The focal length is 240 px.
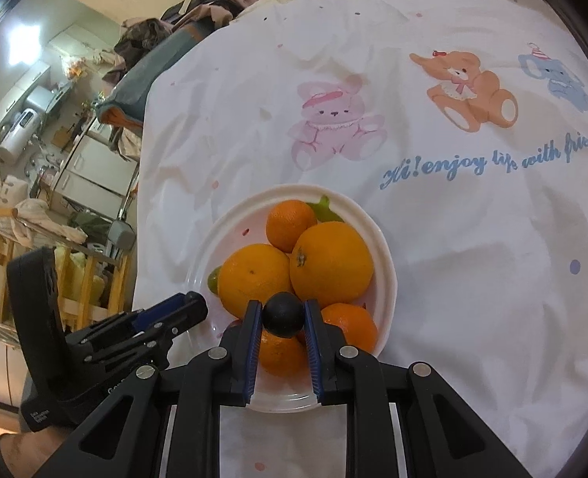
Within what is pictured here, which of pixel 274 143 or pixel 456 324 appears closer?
pixel 456 324

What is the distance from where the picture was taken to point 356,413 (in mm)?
48

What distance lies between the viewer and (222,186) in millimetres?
283

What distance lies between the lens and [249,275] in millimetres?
172

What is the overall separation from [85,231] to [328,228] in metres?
2.37

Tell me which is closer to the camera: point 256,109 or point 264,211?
point 264,211

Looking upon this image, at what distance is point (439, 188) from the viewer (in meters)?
0.15

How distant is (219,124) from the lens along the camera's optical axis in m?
0.34

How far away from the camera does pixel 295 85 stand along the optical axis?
29.1 centimetres

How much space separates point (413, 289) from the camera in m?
0.15

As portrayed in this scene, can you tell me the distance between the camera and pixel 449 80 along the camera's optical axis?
17.2 cm

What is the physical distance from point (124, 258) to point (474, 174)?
160.9 cm

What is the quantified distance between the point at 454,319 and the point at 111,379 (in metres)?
0.21

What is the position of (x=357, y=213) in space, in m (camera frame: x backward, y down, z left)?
(-0.180, -0.020, -0.049)

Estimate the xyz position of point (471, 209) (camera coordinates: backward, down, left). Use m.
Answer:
(-0.139, -0.022, -0.128)

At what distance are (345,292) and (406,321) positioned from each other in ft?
0.16

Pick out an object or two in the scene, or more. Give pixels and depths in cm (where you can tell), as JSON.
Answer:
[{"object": "wooden rack", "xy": [93, 283]}, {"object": "white sheet", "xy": [469, 260], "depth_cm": 13.2}]
